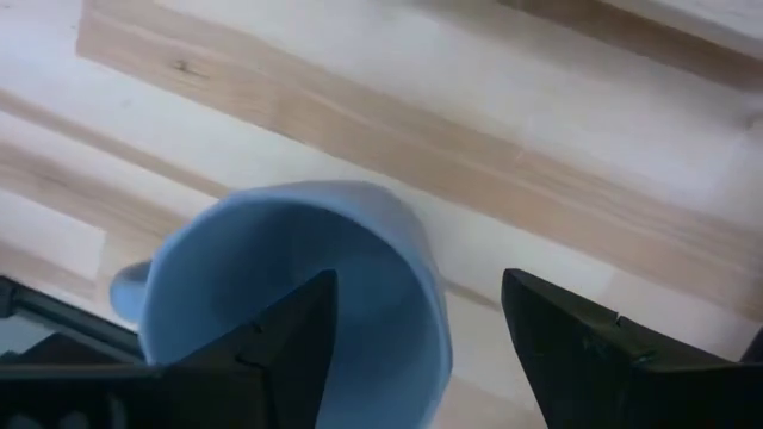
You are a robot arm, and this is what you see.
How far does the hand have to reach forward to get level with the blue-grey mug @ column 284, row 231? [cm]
about 8.3 cm
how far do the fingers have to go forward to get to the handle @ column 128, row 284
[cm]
about 1.6 cm
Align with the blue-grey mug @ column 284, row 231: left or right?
left
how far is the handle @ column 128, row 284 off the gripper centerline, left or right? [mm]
left by 96 mm
